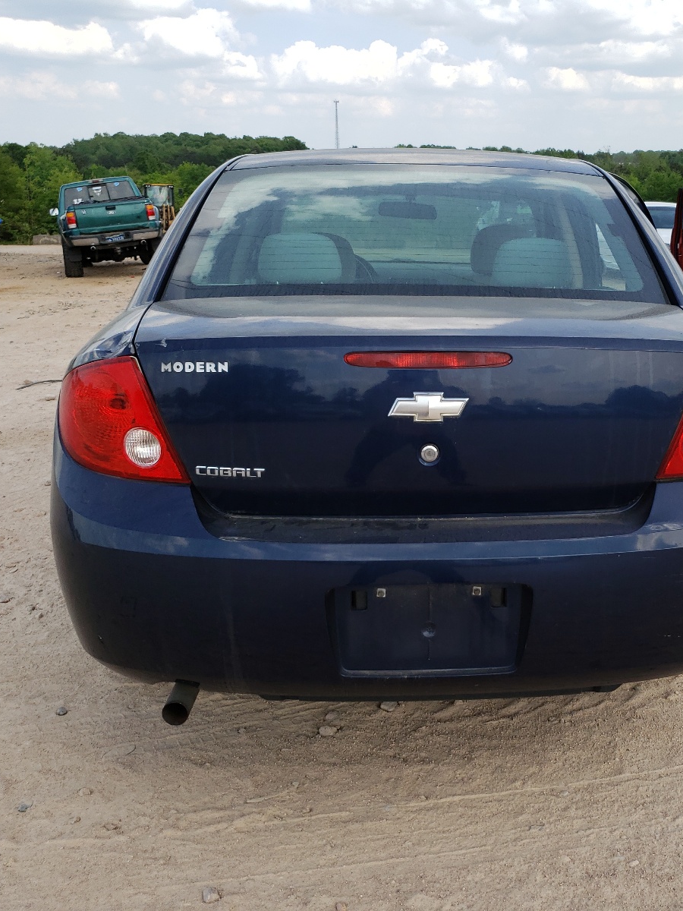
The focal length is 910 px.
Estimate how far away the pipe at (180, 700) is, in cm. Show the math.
Edge pixels: (190, 681), (170, 724)
Real size ≈ 10.0 cm
Apparent size = √((190 - 170)² + (724 - 681)²) = 47 px
Depth = focal length × real size / apparent size = 910 × 10.0 / 47 = 193.6 cm
